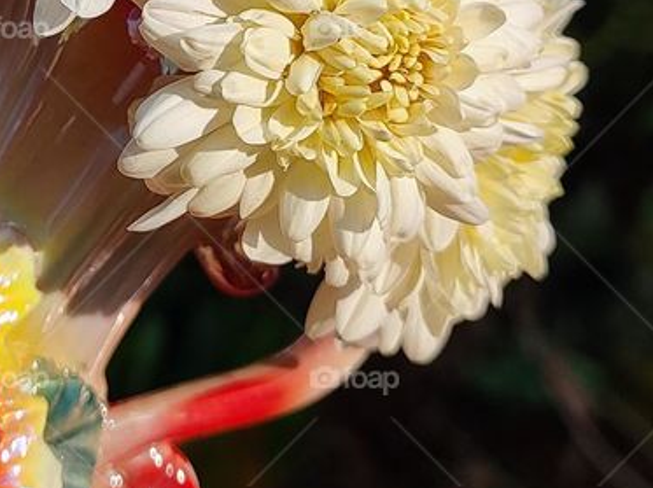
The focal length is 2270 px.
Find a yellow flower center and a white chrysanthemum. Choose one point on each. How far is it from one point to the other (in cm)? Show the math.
Yellow flower center: pixel (366, 77), depth ≈ 25.2 cm
White chrysanthemum: pixel (356, 72), depth ≈ 25.2 cm
Difference across the image ≈ 0.1 cm
Depth difference = 25.2 − 25.2 = 0.0 cm
Distance = √(difference across the image² + depth difference²) = √(0.1² + 0.0²) = 0.1 cm
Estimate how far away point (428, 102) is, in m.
0.256
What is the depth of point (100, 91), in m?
0.281
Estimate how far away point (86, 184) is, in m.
0.281
